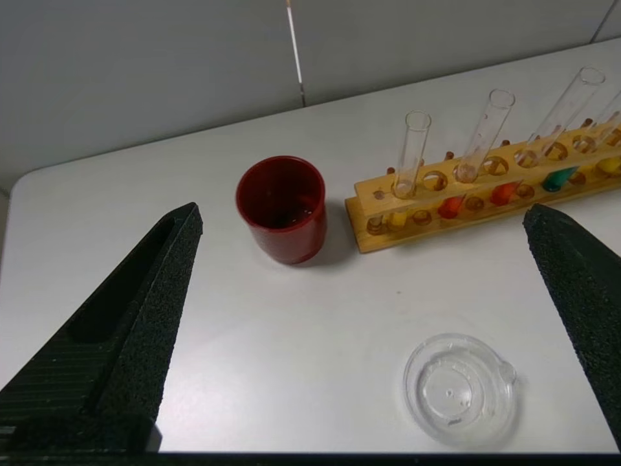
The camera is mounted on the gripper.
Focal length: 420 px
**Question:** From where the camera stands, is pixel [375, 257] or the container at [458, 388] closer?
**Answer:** container at [458, 388]

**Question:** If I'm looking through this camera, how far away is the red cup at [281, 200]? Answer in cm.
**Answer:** 44.5

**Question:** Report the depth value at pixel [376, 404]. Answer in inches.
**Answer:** 14.8

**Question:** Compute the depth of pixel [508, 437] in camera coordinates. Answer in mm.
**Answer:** 352

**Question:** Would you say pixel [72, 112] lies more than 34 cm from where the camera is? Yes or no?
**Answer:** Yes.

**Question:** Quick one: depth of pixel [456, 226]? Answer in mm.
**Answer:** 431

